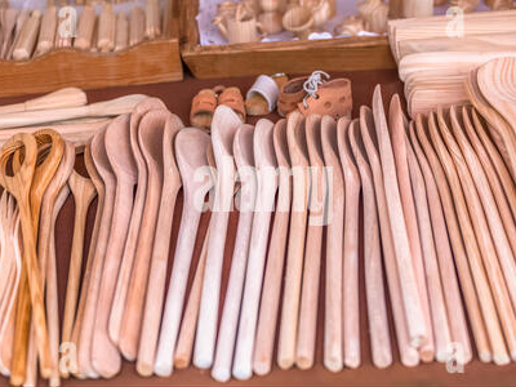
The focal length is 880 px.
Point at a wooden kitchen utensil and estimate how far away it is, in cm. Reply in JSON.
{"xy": [296, 240], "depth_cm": 94.7}
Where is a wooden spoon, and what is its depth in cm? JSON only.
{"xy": [217, 235], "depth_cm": 96.5}
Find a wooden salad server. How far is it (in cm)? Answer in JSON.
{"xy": [399, 232], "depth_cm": 92.0}
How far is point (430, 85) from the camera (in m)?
1.110
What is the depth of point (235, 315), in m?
0.894
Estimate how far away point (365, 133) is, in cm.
102.2
